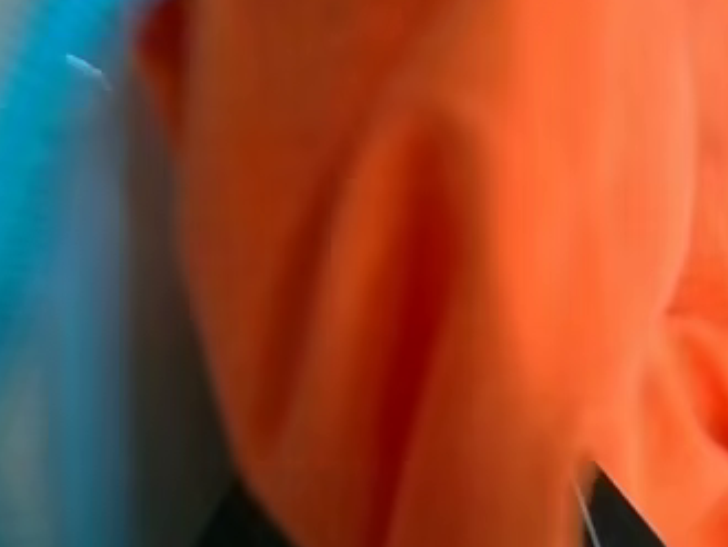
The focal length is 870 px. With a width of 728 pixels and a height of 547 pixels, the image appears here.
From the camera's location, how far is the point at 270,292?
0.062 metres

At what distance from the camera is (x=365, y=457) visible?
6.0cm

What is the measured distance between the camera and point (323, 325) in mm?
60

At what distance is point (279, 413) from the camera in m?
0.062

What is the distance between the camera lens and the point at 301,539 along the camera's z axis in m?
0.062

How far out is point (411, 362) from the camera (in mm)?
60

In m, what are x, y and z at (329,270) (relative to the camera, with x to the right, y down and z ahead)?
(-0.002, 0.000, 0.060)

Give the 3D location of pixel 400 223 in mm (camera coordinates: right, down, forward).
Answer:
(2, -3, 60)

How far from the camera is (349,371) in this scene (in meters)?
0.060

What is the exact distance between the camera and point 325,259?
0.198ft

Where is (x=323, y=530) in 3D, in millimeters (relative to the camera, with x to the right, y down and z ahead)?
(-3, 18, 61)

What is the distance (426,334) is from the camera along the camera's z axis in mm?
60
